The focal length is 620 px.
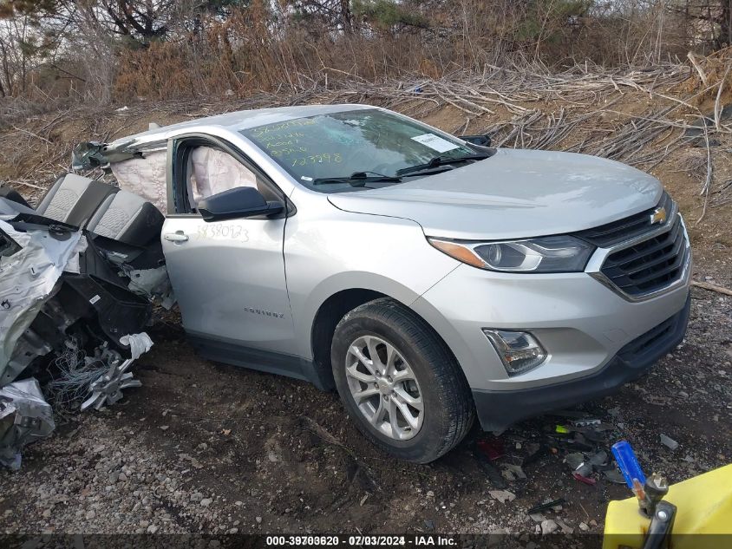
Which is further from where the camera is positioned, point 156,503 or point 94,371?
point 94,371

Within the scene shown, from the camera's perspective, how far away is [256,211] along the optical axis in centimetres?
331

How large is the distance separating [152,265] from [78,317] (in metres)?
0.77

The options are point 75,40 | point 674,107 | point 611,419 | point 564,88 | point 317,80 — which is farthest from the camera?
point 75,40

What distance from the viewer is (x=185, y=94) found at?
567 inches

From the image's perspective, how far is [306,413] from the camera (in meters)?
3.76

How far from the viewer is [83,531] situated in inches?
115

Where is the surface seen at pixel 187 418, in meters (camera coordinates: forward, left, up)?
(3.80, 1.09, -0.88)

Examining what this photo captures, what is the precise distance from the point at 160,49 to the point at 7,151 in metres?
4.25

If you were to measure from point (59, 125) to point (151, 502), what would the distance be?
41.2ft

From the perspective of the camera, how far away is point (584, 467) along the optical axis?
3024 mm

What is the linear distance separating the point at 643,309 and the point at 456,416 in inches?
37.3

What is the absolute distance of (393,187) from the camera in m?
3.34

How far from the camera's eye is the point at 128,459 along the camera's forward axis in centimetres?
342

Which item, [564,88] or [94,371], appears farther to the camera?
[564,88]

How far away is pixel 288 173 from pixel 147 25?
17.5 meters

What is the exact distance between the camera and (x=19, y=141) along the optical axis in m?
13.1

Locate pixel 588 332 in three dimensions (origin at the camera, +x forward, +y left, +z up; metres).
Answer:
(2.58, -0.93, -0.24)

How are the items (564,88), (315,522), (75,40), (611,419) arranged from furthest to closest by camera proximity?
(75,40) > (564,88) > (611,419) > (315,522)

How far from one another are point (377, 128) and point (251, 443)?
219 centimetres

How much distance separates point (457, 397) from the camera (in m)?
2.79

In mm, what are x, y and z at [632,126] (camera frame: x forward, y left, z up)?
(7659, -3299, 1835)

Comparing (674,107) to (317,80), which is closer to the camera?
(674,107)
